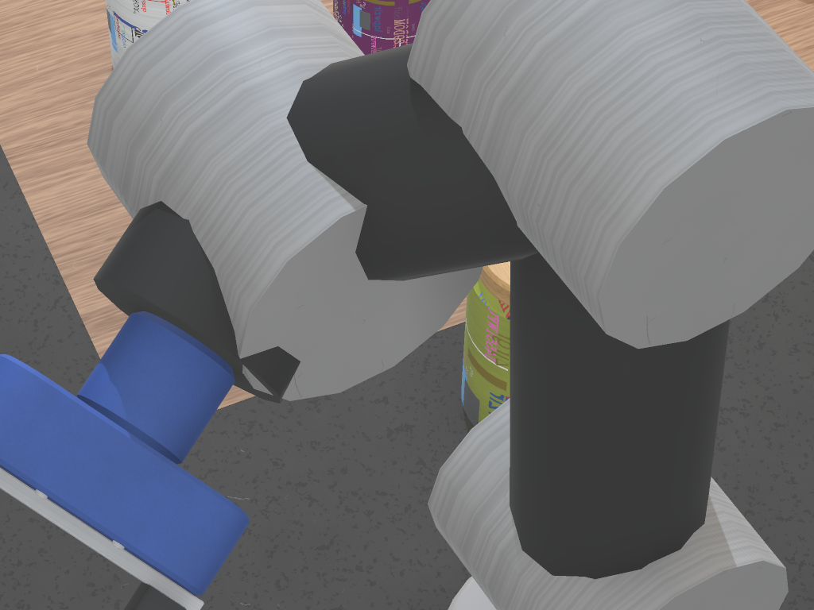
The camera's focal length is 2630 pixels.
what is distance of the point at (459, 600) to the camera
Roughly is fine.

125 centimetres

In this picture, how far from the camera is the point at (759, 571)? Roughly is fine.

110 centimetres

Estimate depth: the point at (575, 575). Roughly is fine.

109 centimetres

